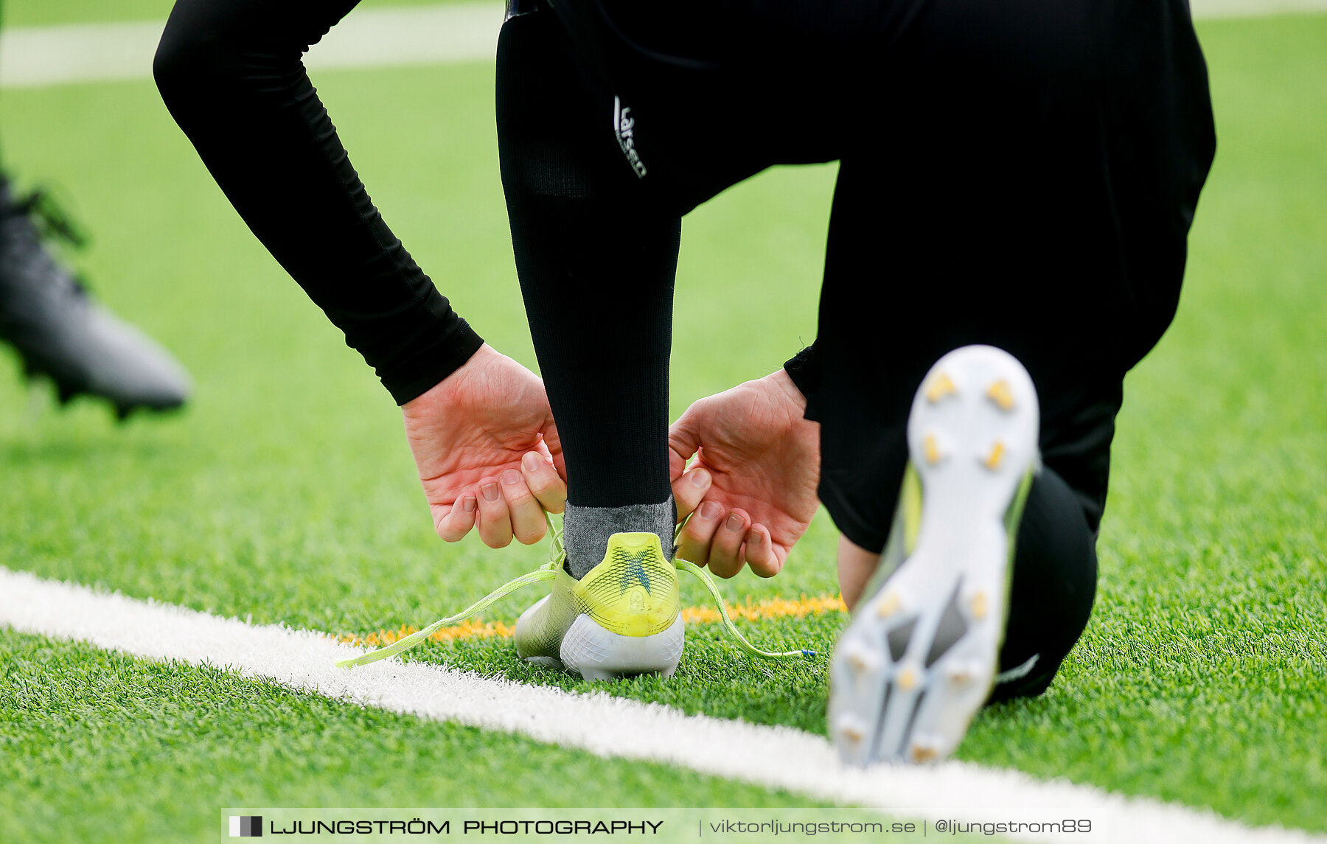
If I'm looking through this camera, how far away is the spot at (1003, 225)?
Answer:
Maybe 139.7 centimeters.
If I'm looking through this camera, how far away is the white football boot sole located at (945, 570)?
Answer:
Maybe 128.0 centimeters.
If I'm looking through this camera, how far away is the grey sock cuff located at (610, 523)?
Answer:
Maybe 158.6 centimeters.
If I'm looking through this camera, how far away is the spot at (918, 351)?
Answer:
Maybe 142.1 centimeters.
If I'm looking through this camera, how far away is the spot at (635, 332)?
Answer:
Maybe 159.4 centimeters.
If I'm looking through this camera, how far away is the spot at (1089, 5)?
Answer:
Maybe 137.4 centimeters.
